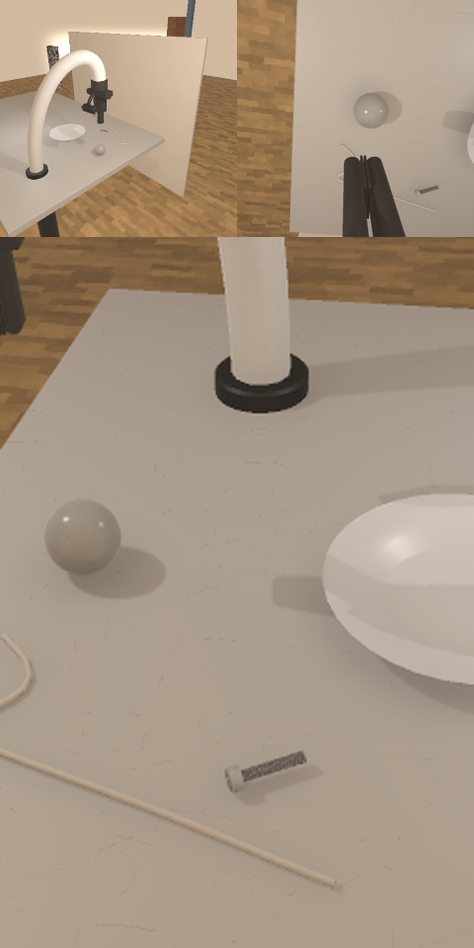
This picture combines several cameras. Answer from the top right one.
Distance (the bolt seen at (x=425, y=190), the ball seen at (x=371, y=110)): 25.0 cm
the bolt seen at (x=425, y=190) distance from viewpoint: 35.9 cm
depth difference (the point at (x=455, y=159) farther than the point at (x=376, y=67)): 8.3 cm
